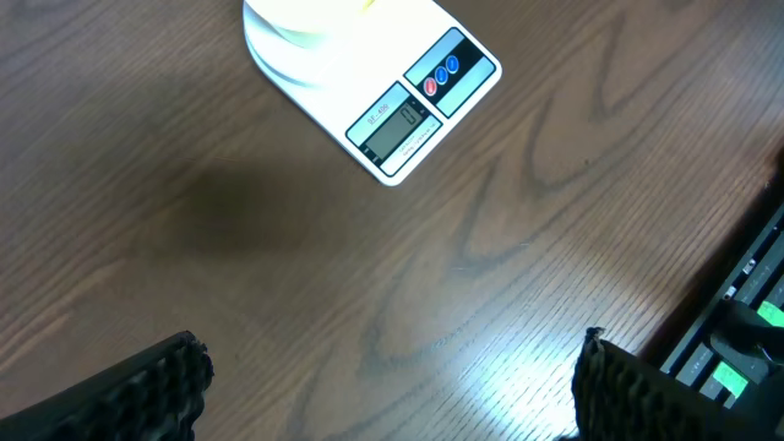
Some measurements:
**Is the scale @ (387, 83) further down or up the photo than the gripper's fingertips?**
Up

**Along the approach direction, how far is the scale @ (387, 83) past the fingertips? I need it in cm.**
28.8 cm

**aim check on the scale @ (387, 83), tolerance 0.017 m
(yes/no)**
No

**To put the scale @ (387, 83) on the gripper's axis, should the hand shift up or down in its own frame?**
Up

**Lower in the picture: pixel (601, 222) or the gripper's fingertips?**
The gripper's fingertips

